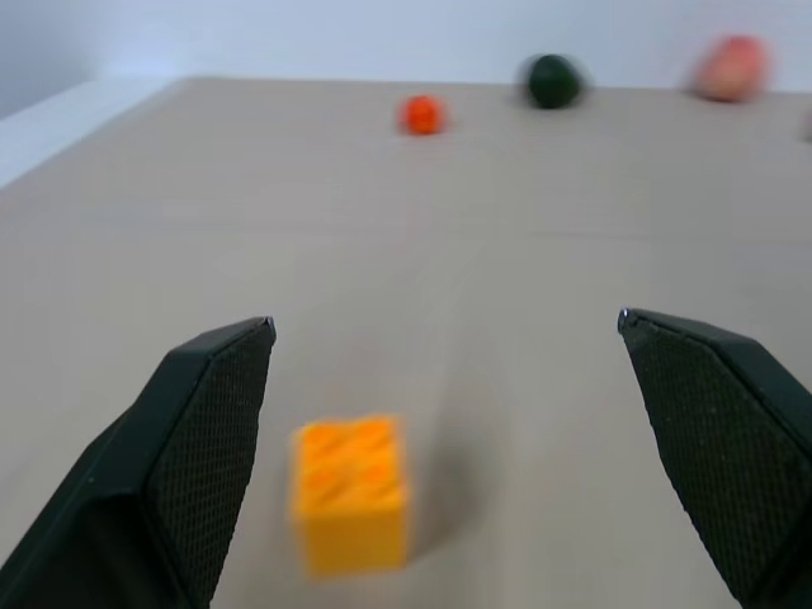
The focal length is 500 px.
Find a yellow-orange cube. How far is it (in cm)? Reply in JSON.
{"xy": [352, 492], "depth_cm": 14.3}
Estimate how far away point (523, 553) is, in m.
0.164
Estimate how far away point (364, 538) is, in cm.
14.8
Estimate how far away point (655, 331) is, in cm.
8.9
